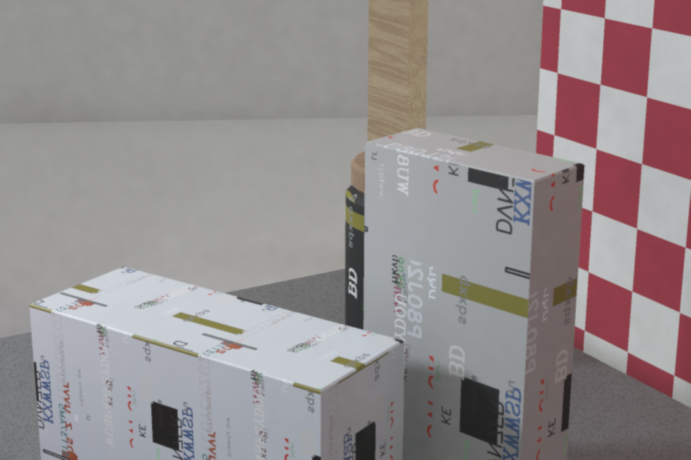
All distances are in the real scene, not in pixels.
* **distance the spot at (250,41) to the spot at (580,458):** 3493 millimetres.
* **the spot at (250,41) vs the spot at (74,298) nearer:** The spot at (74,298).
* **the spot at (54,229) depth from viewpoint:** 3113 millimetres.
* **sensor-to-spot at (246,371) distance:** 562 millimetres.
